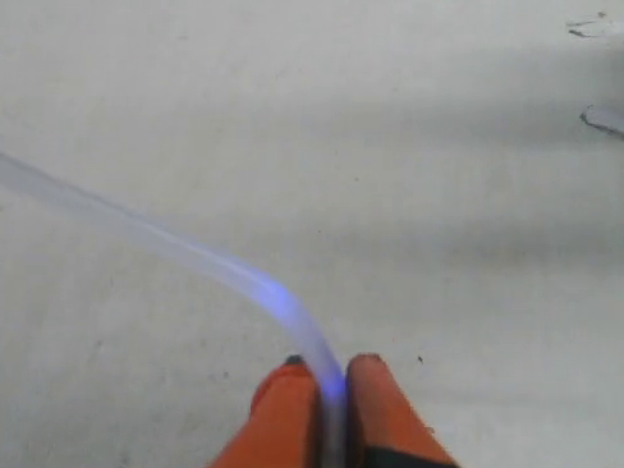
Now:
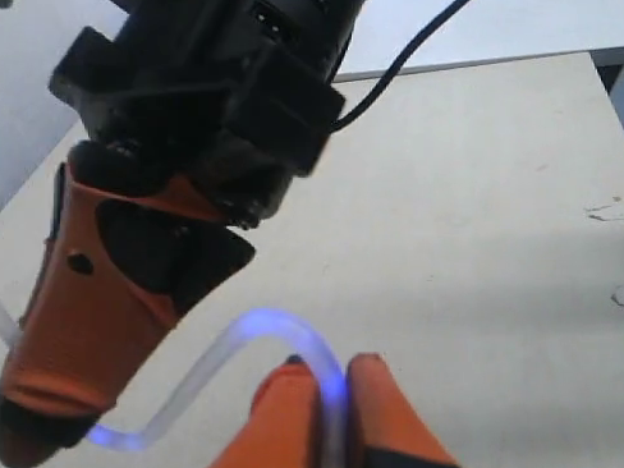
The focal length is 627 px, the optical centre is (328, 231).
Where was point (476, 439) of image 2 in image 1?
[427, 248]
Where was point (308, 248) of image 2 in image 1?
[264, 49]
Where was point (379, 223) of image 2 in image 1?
[343, 26]
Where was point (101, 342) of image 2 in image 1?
moved
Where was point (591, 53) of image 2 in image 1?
out of view
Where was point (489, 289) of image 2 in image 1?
[455, 103]
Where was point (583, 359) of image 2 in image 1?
[544, 177]
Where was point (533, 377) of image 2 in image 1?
[492, 192]
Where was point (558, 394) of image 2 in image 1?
[514, 209]
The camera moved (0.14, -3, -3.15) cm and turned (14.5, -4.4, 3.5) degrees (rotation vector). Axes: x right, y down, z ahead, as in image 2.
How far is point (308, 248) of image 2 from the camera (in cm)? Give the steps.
Match in image 1: (264, 49)
Lens distortion: small
Without the rotation = (264, 49) rotated by (-14.5, 4.4, -3.5) degrees = (308, 216)
Shift in y = 216 - 248 = -32 px
Pixels from centre = 216 - 231 = -15 px
Depth = (focal length * move down - pixels from centre * move ahead) / shift = (627 * (-3) - (-15) * (-3.15)) / (-32) = (-1881 - 47.25) / (-32) = -1928.25 / (-32) = 60.3 cm
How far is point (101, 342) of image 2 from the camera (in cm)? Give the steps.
Match in image 1: it moved, so can't triangulate
Estimated depth: about 21.7 cm
